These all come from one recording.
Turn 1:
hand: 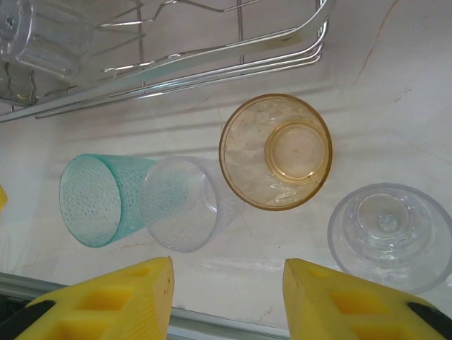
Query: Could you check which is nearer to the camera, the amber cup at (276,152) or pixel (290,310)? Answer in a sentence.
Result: Between the amber cup at (276,152) and pixel (290,310), the one closer to the camera is pixel (290,310).
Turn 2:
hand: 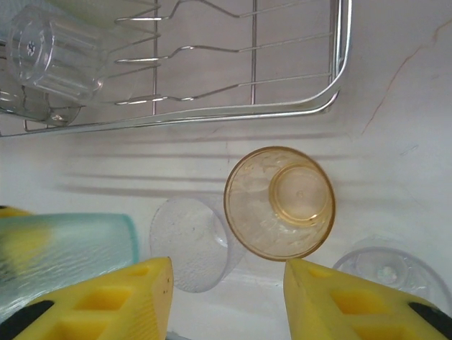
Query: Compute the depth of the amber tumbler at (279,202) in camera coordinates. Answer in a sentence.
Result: Relative to the camera, the amber tumbler at (279,202) sits at a depth of 0.255 m.
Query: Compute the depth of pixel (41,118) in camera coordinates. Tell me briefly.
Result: The camera depth at pixel (41,118) is 0.322 m.
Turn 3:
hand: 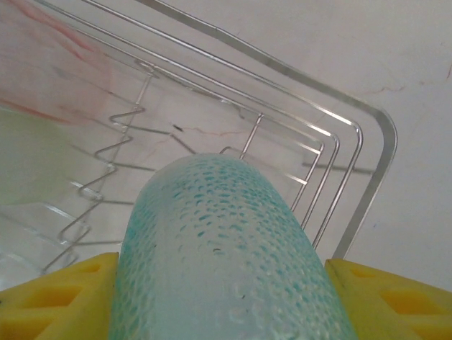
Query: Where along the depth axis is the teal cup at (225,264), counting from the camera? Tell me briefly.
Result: The depth of the teal cup at (225,264) is 0.070 m.
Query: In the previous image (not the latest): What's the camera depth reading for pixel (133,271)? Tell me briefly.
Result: Pixel (133,271) lies at roughly 0.079 m from the camera.
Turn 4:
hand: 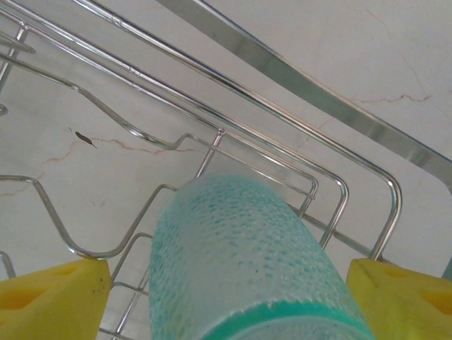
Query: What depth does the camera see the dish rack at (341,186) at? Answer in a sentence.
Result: The camera sees the dish rack at (341,186) at a depth of 0.190 m.
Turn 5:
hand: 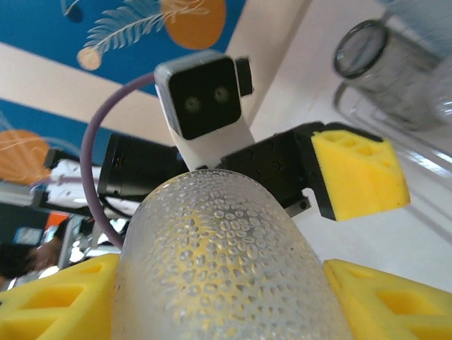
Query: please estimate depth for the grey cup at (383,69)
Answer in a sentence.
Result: The estimated depth of the grey cup at (383,69) from the camera is 0.271 m.
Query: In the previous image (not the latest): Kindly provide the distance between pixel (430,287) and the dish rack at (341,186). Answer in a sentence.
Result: The direct distance between pixel (430,287) and the dish rack at (341,186) works out to 0.123 m.
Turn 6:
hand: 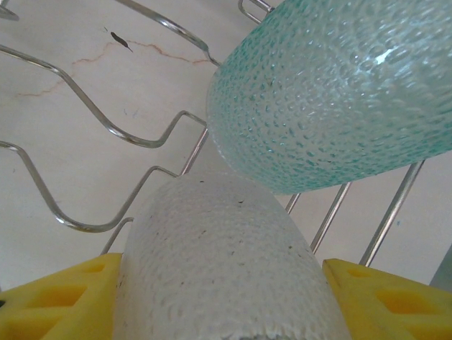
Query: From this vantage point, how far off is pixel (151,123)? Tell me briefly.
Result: In camera coordinates, pixel (151,123) has a depth of 0.164 m.
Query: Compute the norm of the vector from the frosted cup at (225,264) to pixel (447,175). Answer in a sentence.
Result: Pixel (447,175) lies at a distance from the frosted cup at (225,264) of about 0.215 m.
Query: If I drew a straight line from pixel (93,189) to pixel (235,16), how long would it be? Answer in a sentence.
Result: Pixel (235,16) lies at a distance from pixel (93,189) of about 0.132 m.
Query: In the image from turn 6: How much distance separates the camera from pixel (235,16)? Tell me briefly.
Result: In camera coordinates, pixel (235,16) has a depth of 0.167 m.
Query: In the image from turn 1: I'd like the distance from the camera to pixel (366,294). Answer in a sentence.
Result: From where the picture was taken, pixel (366,294) is about 0.069 m away.
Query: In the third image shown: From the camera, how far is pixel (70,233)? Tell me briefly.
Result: From the lens, pixel (70,233) is about 0.286 m away.
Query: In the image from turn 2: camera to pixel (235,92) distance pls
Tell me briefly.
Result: The camera is separated from pixel (235,92) by 0.276 m.
